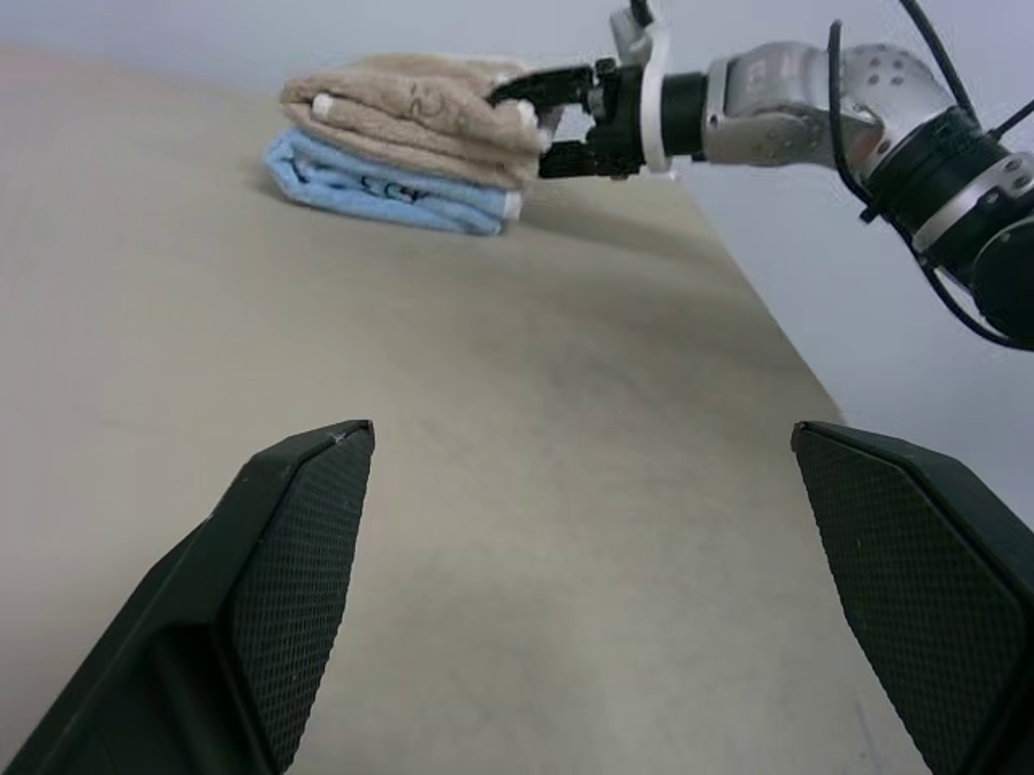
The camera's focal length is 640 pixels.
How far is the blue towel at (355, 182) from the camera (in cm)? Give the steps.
True size: about 15.7 cm
Endpoints: (267, 156), (501, 225)
Size in pixels = sqrt((501 - 267)^2 + (225 - 156)^2) = 244 px
Distance = focal length * true size / size in pixels = 640 * 15.7 / 244 = 41.2 cm
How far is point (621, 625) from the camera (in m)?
0.18
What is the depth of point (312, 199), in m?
0.41
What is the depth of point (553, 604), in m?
0.18
